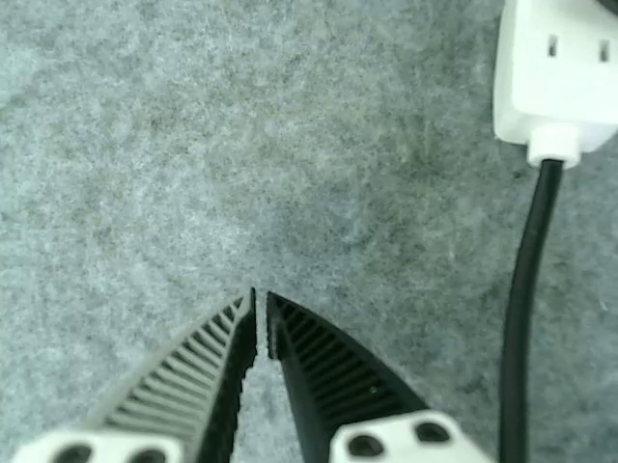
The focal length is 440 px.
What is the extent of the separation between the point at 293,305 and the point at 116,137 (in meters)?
0.07

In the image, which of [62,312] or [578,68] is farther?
[62,312]

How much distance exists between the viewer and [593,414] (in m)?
0.12

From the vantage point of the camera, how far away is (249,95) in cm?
11.9

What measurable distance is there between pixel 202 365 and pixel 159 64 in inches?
3.21

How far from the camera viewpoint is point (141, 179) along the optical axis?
124 mm

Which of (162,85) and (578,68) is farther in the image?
(162,85)

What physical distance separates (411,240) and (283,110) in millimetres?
49

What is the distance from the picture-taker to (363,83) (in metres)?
0.12

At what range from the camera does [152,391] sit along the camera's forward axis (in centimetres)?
8.5

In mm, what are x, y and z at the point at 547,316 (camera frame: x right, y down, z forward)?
(66, 24, 117)

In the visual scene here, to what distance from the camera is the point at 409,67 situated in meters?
0.12

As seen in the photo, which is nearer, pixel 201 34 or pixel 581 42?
pixel 581 42

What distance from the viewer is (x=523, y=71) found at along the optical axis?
3.96 inches

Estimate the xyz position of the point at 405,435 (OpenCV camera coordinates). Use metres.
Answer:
(0.017, 0.034, 0.072)

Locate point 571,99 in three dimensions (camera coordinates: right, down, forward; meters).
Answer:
(0.061, -0.029, 0.100)

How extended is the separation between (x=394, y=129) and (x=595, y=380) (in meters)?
0.09

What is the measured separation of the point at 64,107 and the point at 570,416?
0.16 meters

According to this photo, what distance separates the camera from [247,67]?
119 millimetres

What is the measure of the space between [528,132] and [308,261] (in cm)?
6.4

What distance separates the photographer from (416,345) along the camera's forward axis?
11.9 cm
